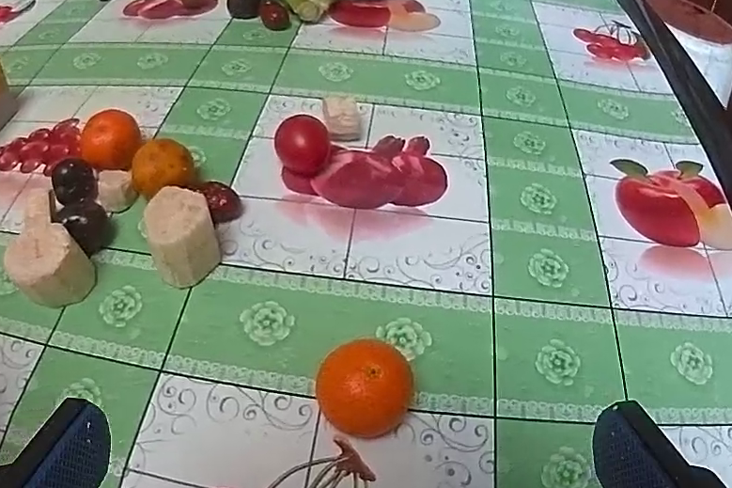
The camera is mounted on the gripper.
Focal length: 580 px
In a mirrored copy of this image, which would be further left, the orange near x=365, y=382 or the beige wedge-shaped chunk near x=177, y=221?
the orange
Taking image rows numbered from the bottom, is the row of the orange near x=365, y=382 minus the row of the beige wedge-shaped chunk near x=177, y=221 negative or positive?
negative
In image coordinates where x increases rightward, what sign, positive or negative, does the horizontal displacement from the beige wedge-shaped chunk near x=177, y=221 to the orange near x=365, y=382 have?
positive
